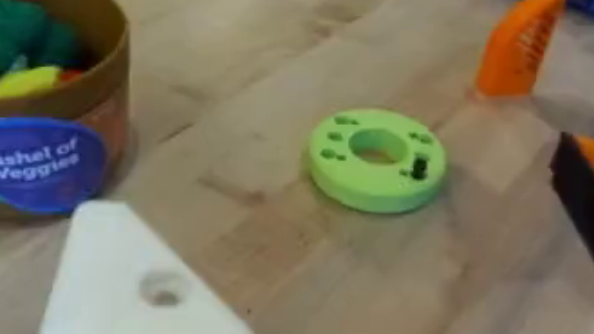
Q1. Tell me which of the point at (522, 38) and the bucket at (2, 143) sits nearer to the lens.
A1. The bucket.

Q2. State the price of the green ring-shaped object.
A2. Can't tell from the photo.

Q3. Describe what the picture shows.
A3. A light green ring-shaped piece with small holes sits on a wooden surface, with a brown container labelled with a blue sign on the left, an orange object at the upper right, and a white piece with a hole in the foreground.

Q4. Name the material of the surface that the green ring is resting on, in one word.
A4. Wood

